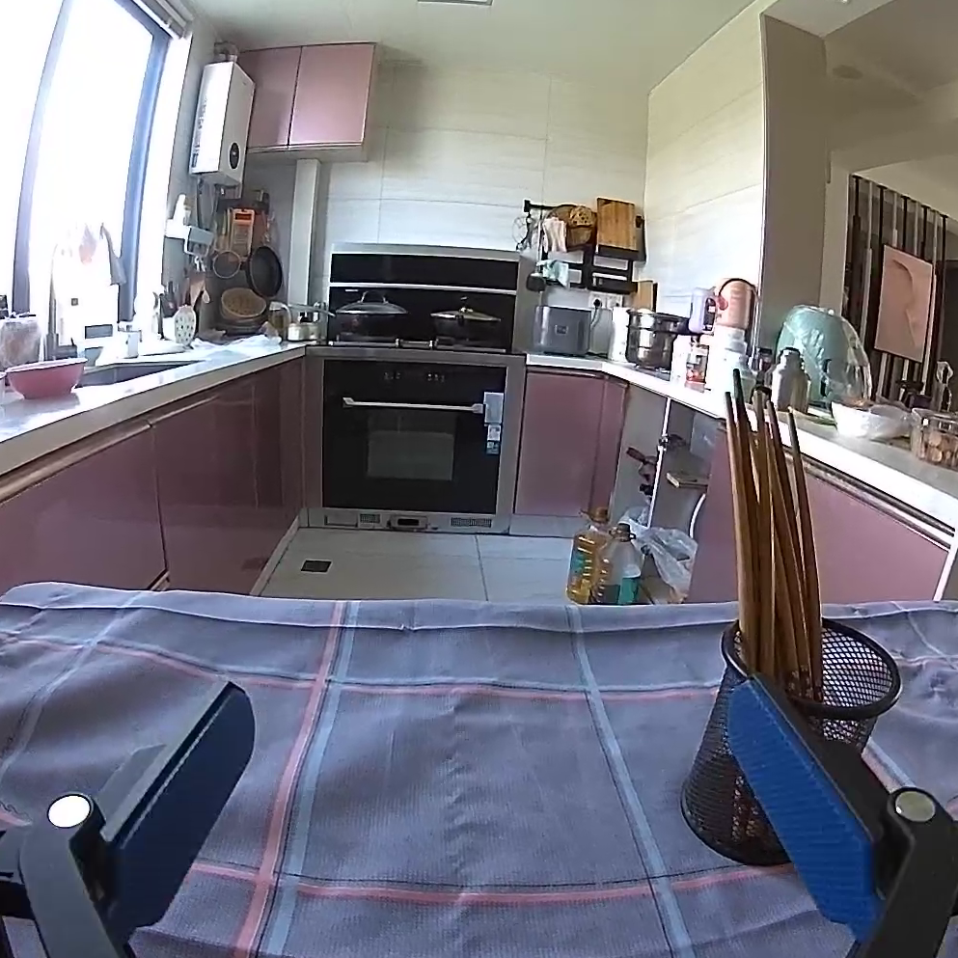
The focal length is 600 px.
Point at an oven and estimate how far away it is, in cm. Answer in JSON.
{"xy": [417, 433], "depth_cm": 250.1}
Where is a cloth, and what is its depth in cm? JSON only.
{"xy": [449, 908], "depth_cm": 21.0}
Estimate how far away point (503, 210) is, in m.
2.72
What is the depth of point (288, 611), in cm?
42.2
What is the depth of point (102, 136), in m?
1.45
